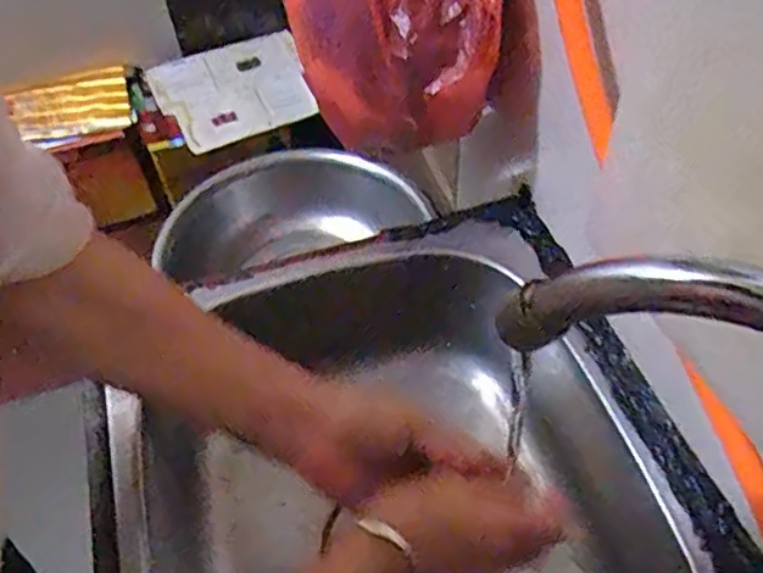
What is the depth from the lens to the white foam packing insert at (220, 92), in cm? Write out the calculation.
Edge pixels: (162, 114), (301, 67)
True span parallel to the image plane ≈ 30.7 cm
Span in the image = √((301 − 162)² + (114 − 67)²) = 147 px
Focal length ≈ 720 px
Depth = focal length × true span ÷ span in the image = 720 × 30.7 ÷ 147 = 150.4 cm
